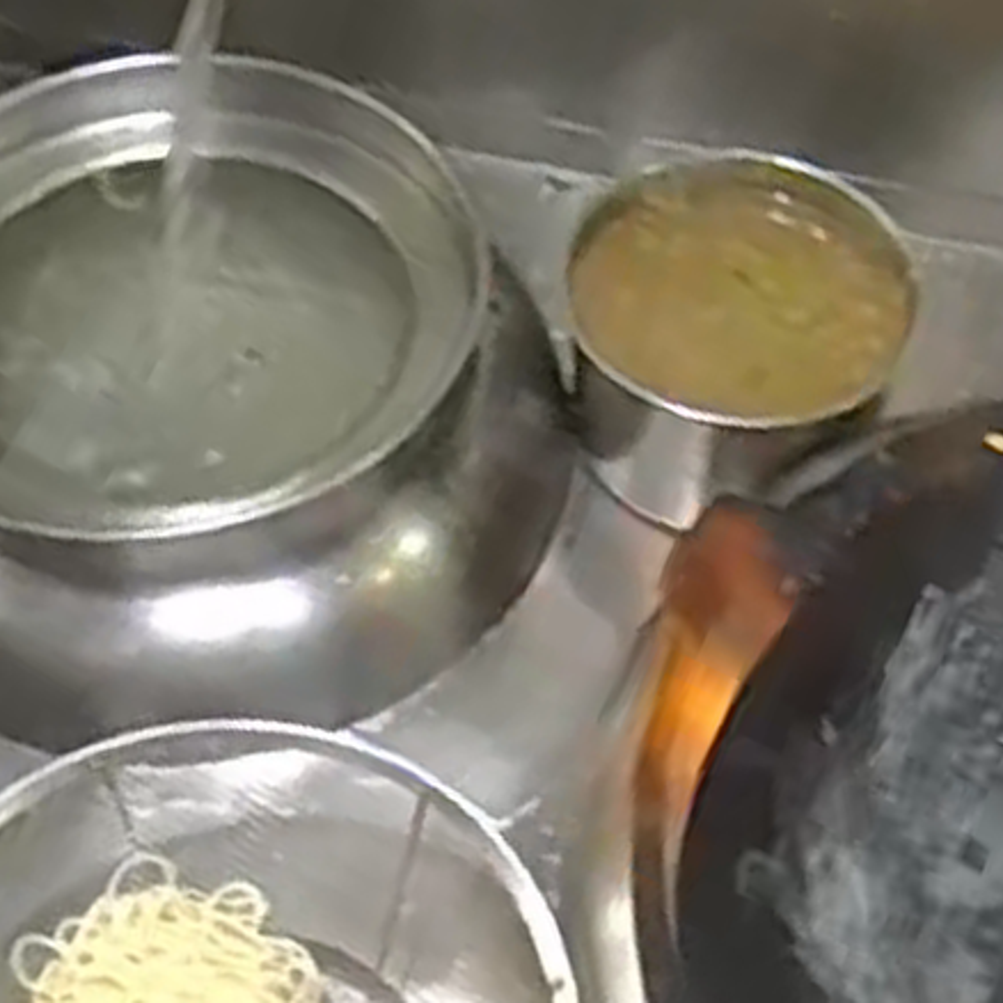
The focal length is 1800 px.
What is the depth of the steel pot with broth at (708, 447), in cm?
101.3
